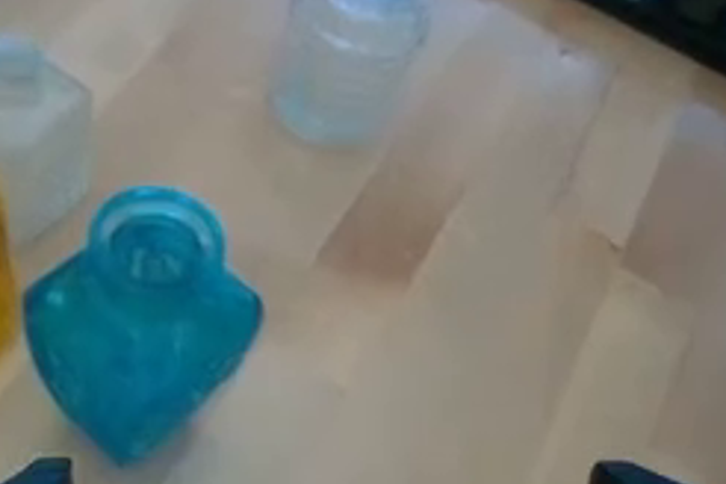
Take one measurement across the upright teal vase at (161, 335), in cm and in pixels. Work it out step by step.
Physical size ≈ 7.3 cm
Opposite edges: (76, 250), (214, 388)
Size in pixels = √((214 - 76)² + (388 - 250)²) = 195 px
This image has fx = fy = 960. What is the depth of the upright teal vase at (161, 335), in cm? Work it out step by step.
Depth = focal length × physical size / size in pixels = 960 × 7.3 / 195 = 35.9 cm
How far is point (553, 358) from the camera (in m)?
0.488
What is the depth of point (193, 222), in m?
0.329
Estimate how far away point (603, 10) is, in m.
0.646
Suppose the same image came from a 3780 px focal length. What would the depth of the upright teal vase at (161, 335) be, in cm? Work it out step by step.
Depth = focal length × physical size / size in pixels = 3780 × 7.3 / 195 = 141.5 cm
